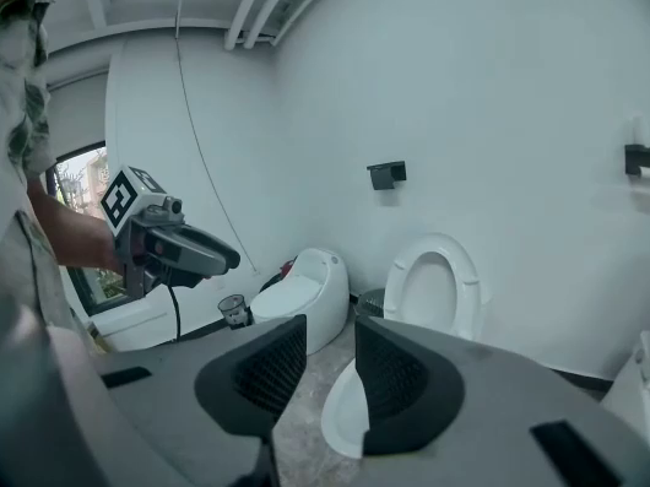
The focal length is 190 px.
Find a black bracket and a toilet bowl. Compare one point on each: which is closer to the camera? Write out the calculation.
Black bracket: at (384, 176), depth ≈ 93.4 cm
Toilet bowl: at (313, 291), depth ≈ 112.7 cm
Depths: 93.4 < 112.7
Closer to the camera: black bracket
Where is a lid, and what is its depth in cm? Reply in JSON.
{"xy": [288, 295], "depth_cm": 112.4}
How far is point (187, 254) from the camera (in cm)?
17.4
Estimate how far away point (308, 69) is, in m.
1.204
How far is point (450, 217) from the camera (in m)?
0.832
